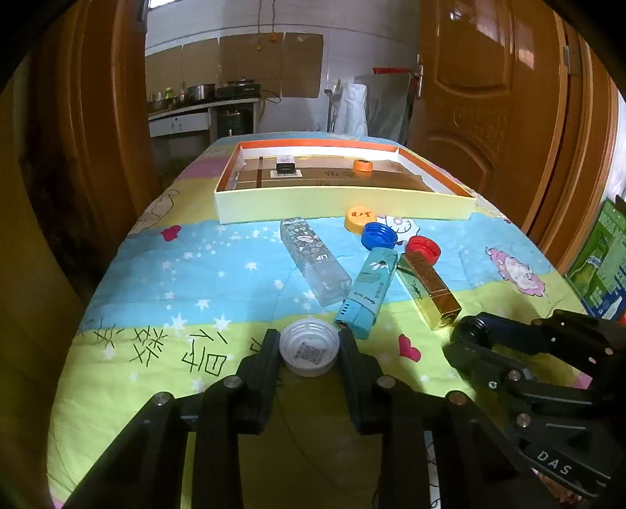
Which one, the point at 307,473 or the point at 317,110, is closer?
the point at 307,473

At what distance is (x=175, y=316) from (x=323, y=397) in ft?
0.327

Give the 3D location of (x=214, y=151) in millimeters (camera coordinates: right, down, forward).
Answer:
(-205, -262, 440)

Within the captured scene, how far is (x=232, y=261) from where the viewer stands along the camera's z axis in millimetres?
174

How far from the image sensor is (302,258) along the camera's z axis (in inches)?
6.34

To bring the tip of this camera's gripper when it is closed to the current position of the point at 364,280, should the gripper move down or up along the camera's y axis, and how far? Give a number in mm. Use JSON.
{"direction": "up", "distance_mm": 30}

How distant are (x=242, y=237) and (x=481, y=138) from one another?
817 millimetres

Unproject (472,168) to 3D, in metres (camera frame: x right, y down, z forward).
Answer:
(0.554, -0.360, 0.624)

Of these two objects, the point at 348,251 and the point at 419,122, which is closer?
the point at 348,251

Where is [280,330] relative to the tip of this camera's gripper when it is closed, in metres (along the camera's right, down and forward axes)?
(-0.017, -0.002, 0.003)

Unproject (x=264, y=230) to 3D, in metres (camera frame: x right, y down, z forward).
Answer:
(-0.041, -0.038, 0.208)

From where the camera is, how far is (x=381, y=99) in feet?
4.569

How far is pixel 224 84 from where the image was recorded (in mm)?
1237

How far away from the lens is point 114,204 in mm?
183

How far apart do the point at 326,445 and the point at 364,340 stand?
0.063 meters

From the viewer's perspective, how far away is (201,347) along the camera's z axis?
11.9 centimetres

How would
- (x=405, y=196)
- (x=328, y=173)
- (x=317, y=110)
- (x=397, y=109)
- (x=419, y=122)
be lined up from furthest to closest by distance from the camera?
1. (x=317, y=110)
2. (x=397, y=109)
3. (x=419, y=122)
4. (x=328, y=173)
5. (x=405, y=196)

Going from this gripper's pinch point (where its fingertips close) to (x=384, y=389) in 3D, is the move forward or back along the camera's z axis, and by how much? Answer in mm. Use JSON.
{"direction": "back", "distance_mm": 58}

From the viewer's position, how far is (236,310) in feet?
0.461

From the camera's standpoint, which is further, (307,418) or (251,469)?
(307,418)

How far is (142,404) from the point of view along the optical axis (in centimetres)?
8.7

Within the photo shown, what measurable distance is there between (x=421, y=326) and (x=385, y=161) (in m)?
0.352

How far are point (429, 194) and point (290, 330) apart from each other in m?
0.204

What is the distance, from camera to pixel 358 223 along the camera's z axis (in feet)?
0.675

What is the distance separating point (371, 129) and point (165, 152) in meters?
1.664

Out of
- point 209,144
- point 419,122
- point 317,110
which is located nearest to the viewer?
point 419,122

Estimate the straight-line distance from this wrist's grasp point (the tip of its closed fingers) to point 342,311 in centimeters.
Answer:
2.4
